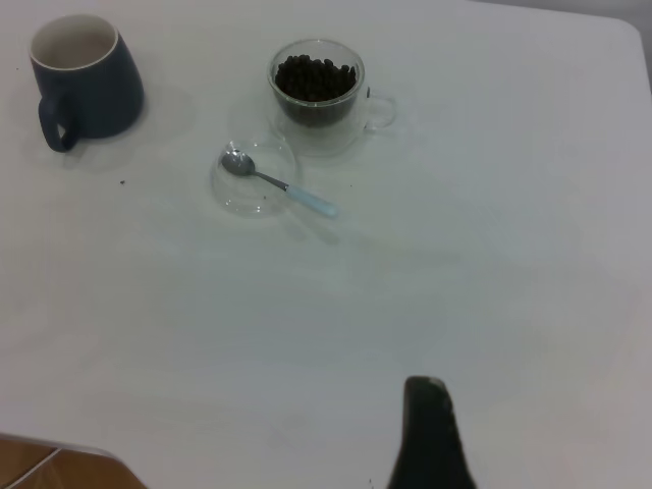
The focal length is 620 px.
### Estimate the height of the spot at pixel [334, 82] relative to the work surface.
6.3 centimetres

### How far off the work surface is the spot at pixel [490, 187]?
0.0 centimetres

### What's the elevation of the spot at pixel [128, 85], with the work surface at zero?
4.5 centimetres

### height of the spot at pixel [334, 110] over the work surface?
6.0 centimetres

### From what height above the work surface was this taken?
46.2 centimetres

